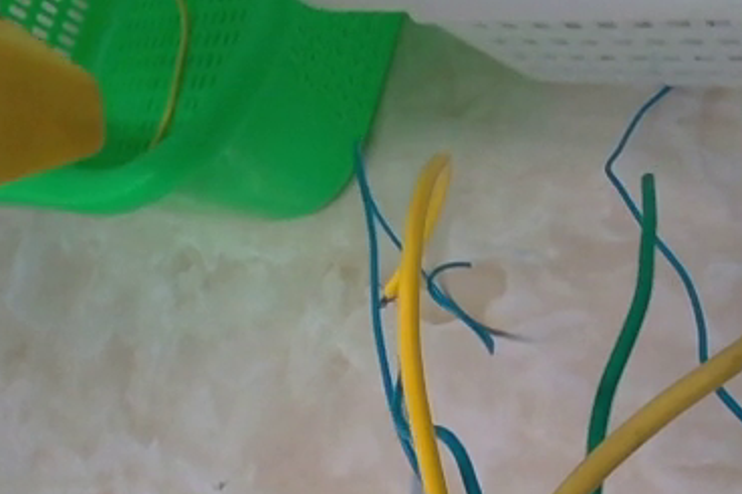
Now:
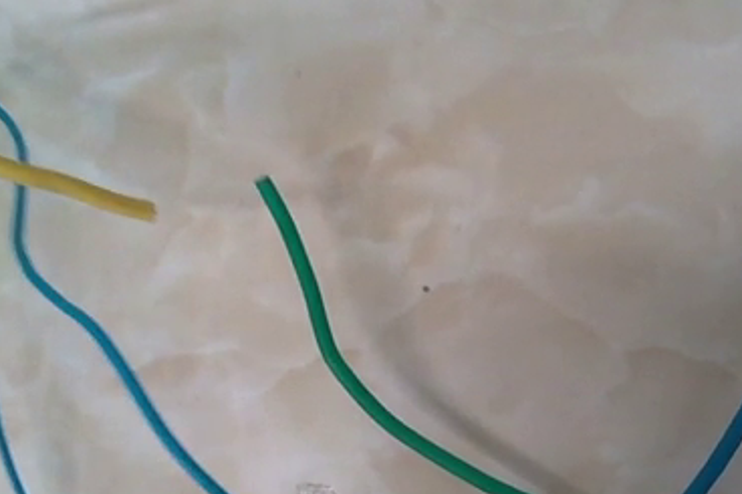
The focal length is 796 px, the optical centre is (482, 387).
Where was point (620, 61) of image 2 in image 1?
out of view
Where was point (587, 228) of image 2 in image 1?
out of view
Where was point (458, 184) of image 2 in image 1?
out of view
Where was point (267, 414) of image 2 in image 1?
out of view
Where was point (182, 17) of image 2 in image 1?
out of view
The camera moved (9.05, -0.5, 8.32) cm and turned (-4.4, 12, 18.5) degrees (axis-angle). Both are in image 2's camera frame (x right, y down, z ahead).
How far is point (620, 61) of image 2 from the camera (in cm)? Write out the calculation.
Match in image 1: out of view, so can't triangulate
Depth ≈ 14.3 cm
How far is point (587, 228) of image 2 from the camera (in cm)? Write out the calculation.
Match in image 1: out of view, so can't triangulate
Depth ≈ 14.3 cm
